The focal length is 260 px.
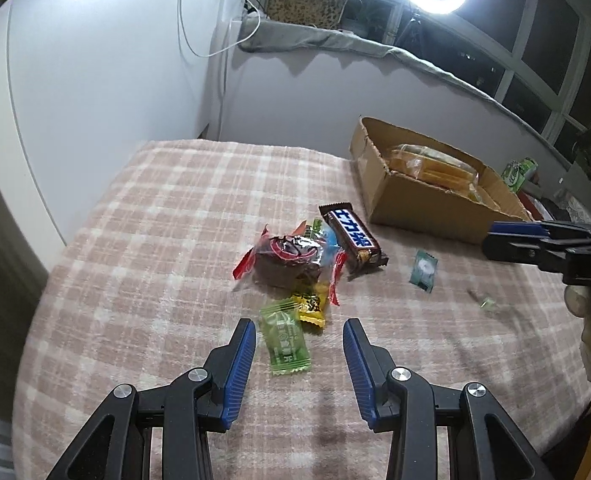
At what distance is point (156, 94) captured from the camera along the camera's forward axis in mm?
322

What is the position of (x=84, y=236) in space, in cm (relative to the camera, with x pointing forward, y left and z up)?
(18.5, 19.8, 0.8)

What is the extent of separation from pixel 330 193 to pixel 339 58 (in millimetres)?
529

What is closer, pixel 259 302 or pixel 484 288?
pixel 259 302

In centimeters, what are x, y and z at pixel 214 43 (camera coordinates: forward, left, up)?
(50.7, 20.7, 51.3)

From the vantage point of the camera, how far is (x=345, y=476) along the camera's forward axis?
99mm

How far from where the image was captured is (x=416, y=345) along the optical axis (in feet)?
0.56

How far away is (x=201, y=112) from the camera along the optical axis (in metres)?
0.59

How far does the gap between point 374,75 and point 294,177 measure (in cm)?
54.0

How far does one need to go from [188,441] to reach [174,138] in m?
0.53

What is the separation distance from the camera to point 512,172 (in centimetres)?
73.3

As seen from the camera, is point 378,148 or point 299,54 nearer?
point 378,148

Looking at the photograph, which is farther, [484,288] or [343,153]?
[343,153]

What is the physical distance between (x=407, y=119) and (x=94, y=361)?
0.86 metres

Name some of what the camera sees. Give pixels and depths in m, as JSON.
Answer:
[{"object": "dark green sachet", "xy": [423, 271], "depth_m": 0.222}, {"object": "red-edged brownie pack", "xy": [288, 259], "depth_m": 0.170}, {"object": "light green packet", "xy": [285, 343], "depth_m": 0.148}, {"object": "box", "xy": [415, 206], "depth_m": 0.237}, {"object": "plaid-covered table", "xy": [156, 231], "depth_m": 0.206}, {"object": "yellow candy", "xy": [311, 309], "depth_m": 0.166}]

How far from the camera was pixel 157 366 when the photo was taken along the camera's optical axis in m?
0.13

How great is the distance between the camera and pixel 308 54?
0.56 m

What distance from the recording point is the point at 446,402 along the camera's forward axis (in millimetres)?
61
